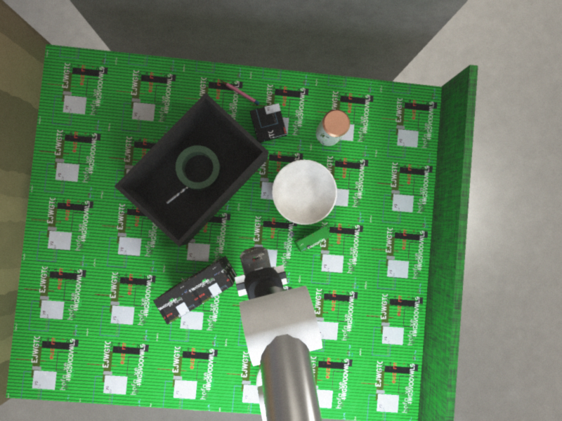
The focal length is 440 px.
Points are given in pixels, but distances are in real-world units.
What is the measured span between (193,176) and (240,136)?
0.160 metres

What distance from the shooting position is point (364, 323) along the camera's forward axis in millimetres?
1149

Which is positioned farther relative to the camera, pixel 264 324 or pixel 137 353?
pixel 137 353

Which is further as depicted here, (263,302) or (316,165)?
(316,165)

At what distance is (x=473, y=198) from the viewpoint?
209.7 cm

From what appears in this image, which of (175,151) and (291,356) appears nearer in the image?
(291,356)

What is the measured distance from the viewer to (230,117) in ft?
3.378

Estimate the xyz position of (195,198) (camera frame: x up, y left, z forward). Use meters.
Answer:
(0.030, 0.218, 1.133)

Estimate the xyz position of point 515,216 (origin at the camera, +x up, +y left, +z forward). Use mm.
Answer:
(-28, -1113, 2105)

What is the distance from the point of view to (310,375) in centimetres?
68.4

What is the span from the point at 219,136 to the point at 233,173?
103mm

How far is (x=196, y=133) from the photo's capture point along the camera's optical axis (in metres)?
1.140

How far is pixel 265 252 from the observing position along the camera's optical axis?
974 mm

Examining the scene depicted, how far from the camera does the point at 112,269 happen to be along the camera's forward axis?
1.117 meters

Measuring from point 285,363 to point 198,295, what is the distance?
0.306m

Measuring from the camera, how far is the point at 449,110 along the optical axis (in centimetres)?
114.9

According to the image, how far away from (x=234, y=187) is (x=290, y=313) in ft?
1.312

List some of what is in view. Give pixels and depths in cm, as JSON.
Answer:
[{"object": "can", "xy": [332, 127], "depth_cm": 104.1}, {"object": "bowl", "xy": [304, 191], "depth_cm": 114.9}, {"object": "box", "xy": [312, 238], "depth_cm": 107.6}]
